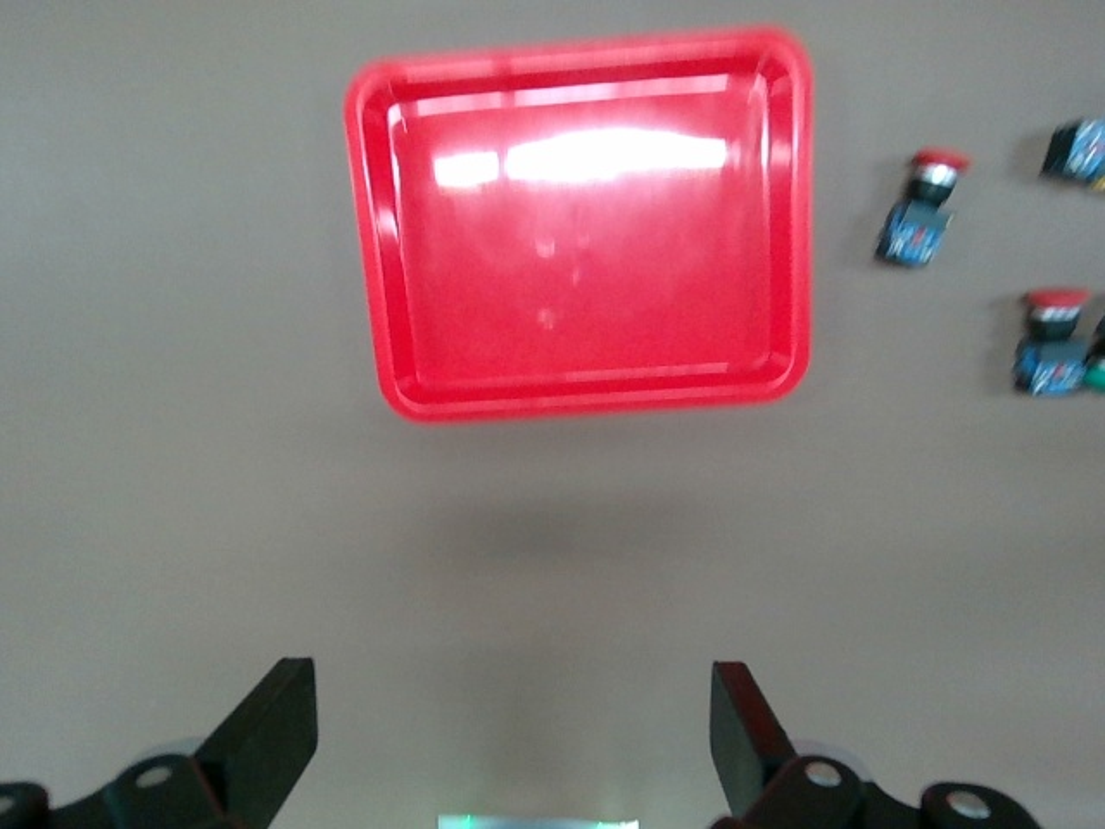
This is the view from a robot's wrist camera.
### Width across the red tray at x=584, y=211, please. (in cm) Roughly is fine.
33

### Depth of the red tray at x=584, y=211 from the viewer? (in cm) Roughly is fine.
51

